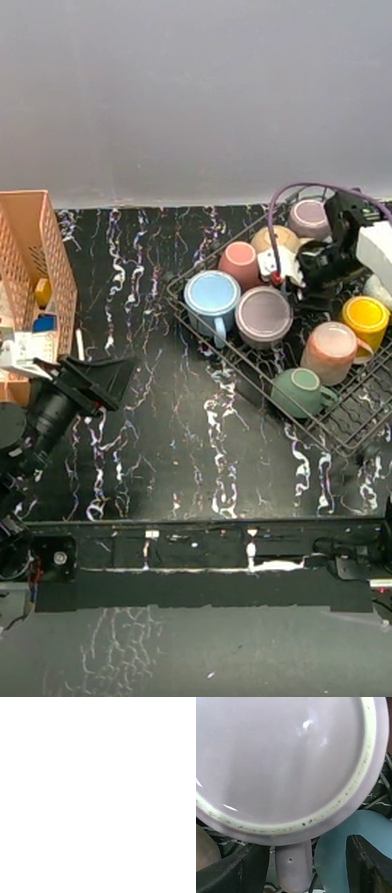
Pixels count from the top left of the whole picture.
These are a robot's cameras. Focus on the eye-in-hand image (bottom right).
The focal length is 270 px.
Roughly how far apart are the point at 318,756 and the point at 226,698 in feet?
0.135

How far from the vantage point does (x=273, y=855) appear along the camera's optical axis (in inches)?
9.10

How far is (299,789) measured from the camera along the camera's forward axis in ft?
0.363

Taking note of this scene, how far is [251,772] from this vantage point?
0.109 meters

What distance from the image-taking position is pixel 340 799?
109 mm

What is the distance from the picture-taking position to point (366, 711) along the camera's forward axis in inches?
4.07

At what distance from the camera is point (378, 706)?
104 mm

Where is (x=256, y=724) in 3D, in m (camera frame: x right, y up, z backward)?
(-0.014, 0.027, -0.107)

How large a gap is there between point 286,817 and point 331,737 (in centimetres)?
3.8

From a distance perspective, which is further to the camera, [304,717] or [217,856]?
[217,856]

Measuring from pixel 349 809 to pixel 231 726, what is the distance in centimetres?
5.8

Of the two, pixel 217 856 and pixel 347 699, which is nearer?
pixel 347 699

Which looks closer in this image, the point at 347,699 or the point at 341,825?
the point at 347,699

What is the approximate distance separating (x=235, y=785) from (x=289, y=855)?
0.146 feet

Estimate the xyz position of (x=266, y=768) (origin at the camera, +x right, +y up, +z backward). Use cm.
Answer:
(-1.1, 1.0, -10.9)

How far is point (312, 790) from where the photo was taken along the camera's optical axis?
0.363ft

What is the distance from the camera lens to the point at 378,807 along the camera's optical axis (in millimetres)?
235
